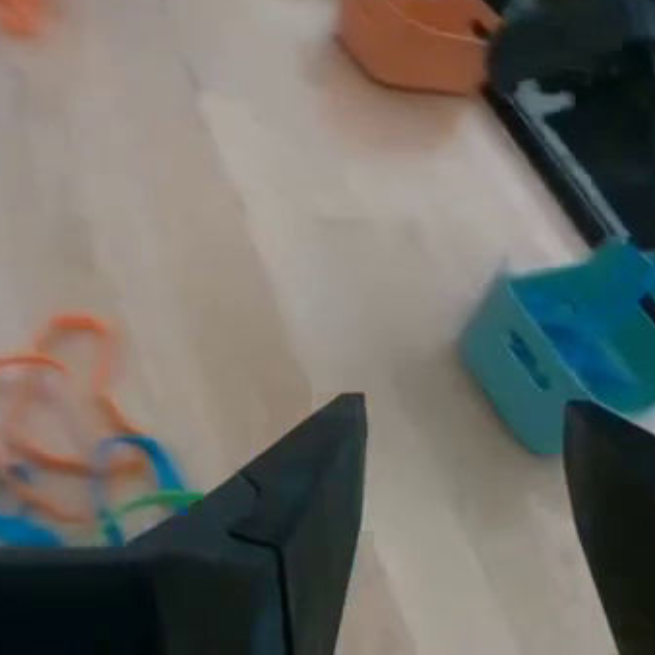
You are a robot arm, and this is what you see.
- The orange basket seen at column 411, row 35 doesn't move. Which way, right or left, does the corner teal basket seen at column 584, row 332 need to travel in the image to reach it? Return JSON.
- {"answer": "left"}
- Answer up or down. In the frame, which way is the orange basket seen at column 411, row 35 from the corner teal basket seen at column 584, row 332? Return JSON.
- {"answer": "up"}
- After a forward step of 16 inches, would the gripper's fingertips sit beyond the corner teal basket seen at column 584, row 332? Return JSON.
- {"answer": true}
- Looking at this image, if the gripper moves 40 inches forward, will the fingertips travel beyond the orange basket seen at column 411, row 35? Return JSON.
- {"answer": true}
